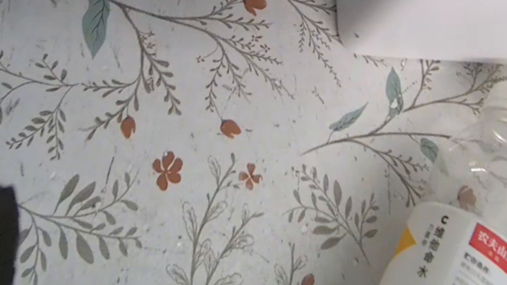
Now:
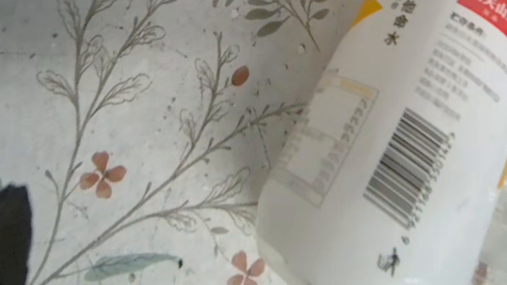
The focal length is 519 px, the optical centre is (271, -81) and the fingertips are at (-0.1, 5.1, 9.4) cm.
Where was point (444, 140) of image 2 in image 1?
out of view
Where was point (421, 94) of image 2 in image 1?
out of view
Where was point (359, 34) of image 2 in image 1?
[399, 264]
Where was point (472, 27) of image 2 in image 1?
[480, 265]
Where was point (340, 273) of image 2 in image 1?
out of view
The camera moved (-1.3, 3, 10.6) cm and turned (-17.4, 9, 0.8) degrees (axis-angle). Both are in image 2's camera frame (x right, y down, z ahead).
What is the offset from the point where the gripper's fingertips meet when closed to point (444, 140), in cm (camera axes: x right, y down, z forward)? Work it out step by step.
Same point in image 1: out of view, so can't triangulate
Depth by eye ≈ 15.2 cm
Right of the camera ≈ 5.1 cm
Down from the camera ≈ 6.0 cm
Offset = (right, down, depth) - fingertips = (5.1, 6.0, 15.2) - (-0.1, 5.1, 9.4) = (5.2, 0.9, 5.8) cm
Between the fingers? no
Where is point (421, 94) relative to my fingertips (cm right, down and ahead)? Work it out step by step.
Same point in image 1: out of view, so can't triangulate
Depth by eye ≈ 15.8 cm
Right of the camera ≈ 4.6 cm
Down from the camera ≈ 5.0 cm
Offset = (right, down, depth) - fingertips = (4.6, 5.0, 15.8) - (-0.1, 5.1, 9.4) = (4.7, -0.1, 6.4) cm
Between the fingers? no
